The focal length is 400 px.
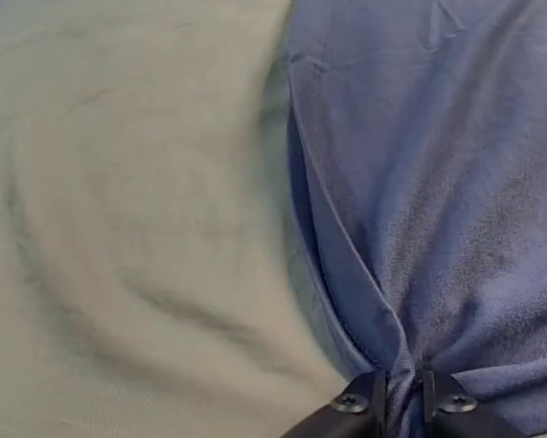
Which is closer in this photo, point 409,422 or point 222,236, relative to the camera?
point 409,422

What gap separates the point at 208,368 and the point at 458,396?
7.3 cm

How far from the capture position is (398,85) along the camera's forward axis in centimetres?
16.5

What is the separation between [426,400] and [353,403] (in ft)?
0.054

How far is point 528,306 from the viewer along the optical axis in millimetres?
95

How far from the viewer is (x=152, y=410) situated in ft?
0.380

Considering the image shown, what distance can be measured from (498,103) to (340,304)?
10.6 cm

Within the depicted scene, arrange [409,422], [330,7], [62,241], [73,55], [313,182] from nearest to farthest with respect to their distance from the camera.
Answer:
[409,422], [313,182], [62,241], [330,7], [73,55]

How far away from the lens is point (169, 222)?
0.156 m

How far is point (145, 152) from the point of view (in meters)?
0.187

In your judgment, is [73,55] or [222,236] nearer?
[222,236]

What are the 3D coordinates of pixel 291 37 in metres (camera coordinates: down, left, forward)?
(-0.099, -0.005, 0.210)

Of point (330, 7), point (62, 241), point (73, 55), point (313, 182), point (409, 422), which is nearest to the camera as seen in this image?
point (409, 422)

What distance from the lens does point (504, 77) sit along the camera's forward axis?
0.151 meters

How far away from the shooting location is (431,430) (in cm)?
7.4

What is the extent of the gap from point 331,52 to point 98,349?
16.7cm

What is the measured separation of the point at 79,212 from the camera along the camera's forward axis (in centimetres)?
17.7

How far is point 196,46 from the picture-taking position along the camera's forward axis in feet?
0.780

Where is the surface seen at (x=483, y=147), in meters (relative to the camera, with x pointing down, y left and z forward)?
(-0.027, -0.076, 0.133)

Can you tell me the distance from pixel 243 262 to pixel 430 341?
0.214 ft

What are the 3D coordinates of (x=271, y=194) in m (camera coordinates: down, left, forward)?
(-0.009, 0.001, 0.149)

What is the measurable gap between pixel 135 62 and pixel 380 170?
7.53 inches
